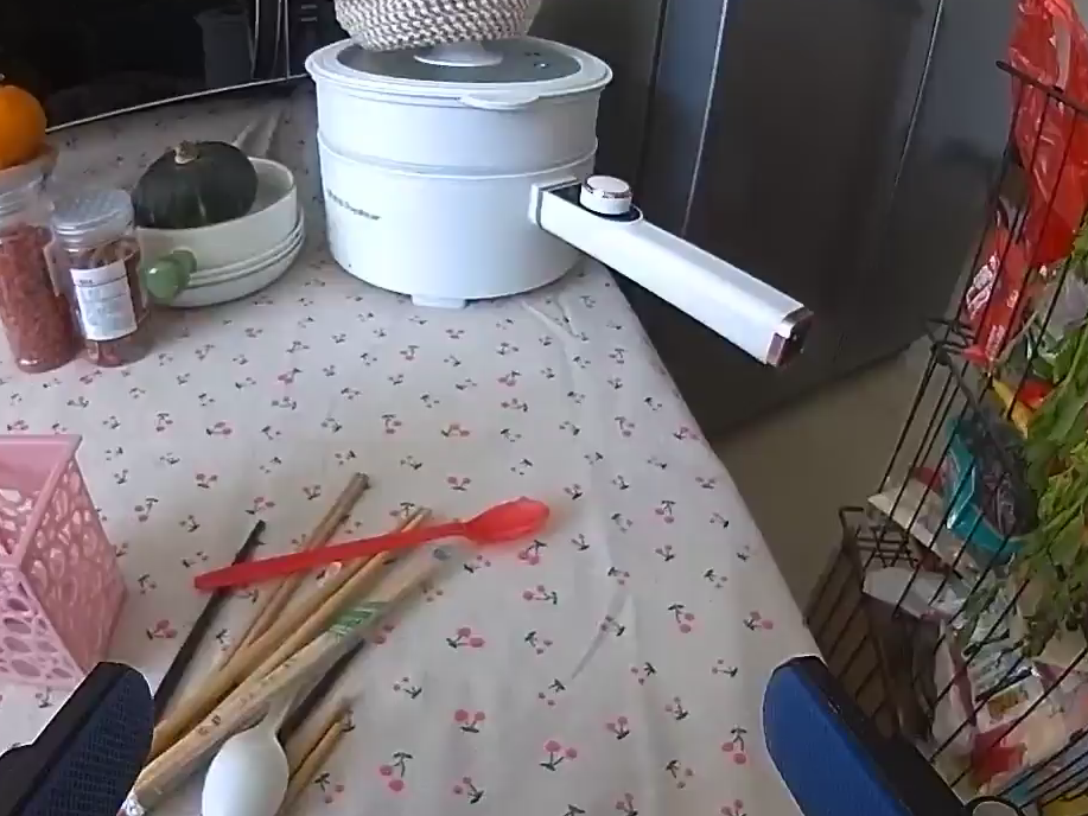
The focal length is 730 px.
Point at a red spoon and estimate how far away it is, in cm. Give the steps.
Position in the image: (514, 520)
Opposite edges: (202, 590), (549, 512)
Size in pixels = sqrt((549 - 202)**2 + (590 - 512)**2) = 356 px
Real size ~ 18.7 cm
Distance = focal length * real size / size in pixels = 730 * 18.7 / 356 = 38.3 cm
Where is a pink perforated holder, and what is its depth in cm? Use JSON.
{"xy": [26, 546], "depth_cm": 24.3}
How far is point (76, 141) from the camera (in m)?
0.601
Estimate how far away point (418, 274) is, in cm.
53.6
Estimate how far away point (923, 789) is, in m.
0.067
